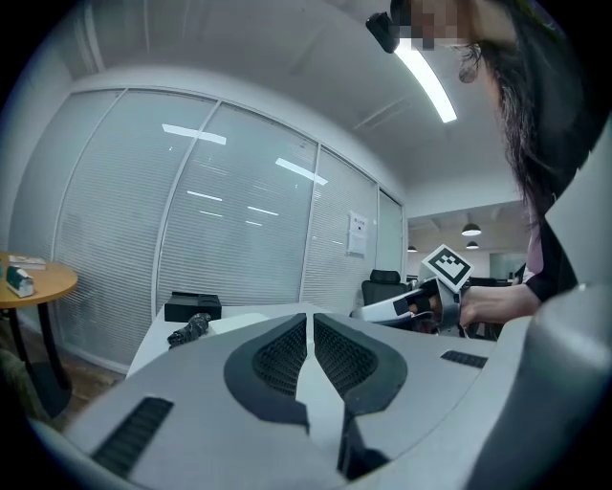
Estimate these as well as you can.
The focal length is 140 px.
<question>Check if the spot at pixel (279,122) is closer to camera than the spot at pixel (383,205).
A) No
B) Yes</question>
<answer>B</answer>
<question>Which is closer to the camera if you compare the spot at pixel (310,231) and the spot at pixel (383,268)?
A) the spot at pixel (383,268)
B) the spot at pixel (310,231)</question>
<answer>B</answer>
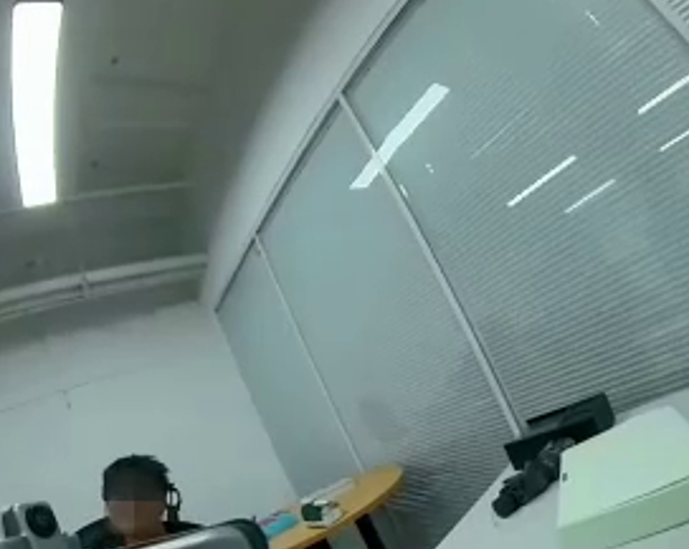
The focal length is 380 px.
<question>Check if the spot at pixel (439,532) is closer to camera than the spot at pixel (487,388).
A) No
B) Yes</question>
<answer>A</answer>
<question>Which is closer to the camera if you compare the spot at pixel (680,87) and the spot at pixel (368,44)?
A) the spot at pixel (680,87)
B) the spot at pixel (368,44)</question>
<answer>A</answer>
